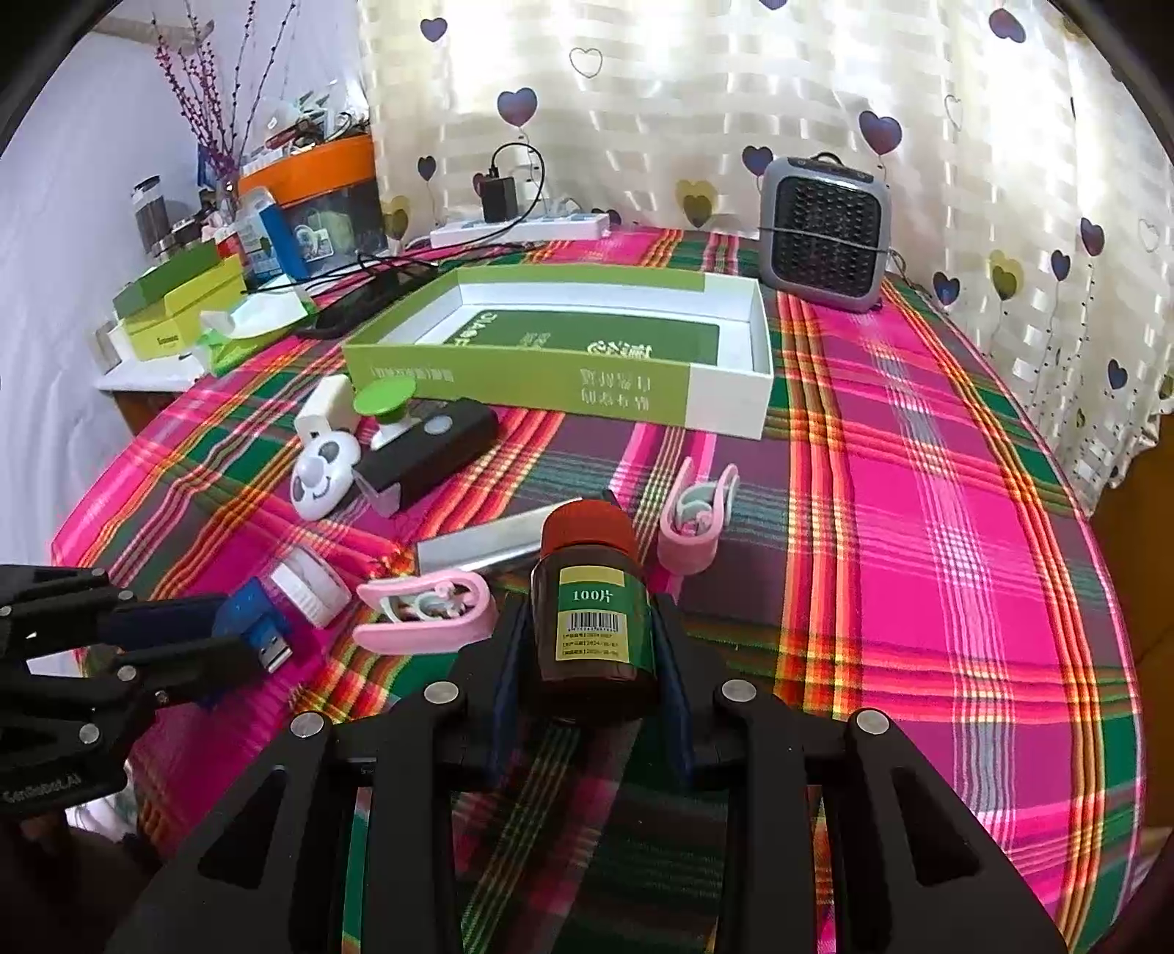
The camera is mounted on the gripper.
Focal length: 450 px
Sweeping the grey mini heater located at (x=825, y=223) away from the red cap located at (x=585, y=521) means moving it which way in the image, left or right?
a. left b. right
Answer:
b. right
In the camera's image, would moving the grey mini heater located at (x=825, y=223) straight to the right head it toward the red cap located at (x=585, y=521)?
a. no b. yes
Answer:
a. no
If the image is read out row by row starting from the top, is the grey mini heater located at (x=825, y=223) reached before the brown pill bottle located at (x=588, y=597)?
a. no b. yes
Answer:
b. yes
